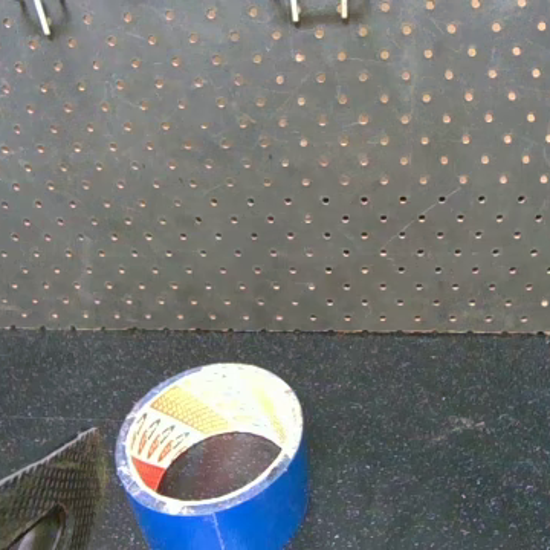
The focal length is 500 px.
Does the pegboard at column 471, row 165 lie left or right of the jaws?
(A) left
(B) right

B

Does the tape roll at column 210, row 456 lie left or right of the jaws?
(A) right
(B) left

B

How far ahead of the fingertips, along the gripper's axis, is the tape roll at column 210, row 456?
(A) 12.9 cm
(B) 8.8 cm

A

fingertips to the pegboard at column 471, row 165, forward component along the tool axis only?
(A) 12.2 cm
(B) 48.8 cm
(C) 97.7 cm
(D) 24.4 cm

D

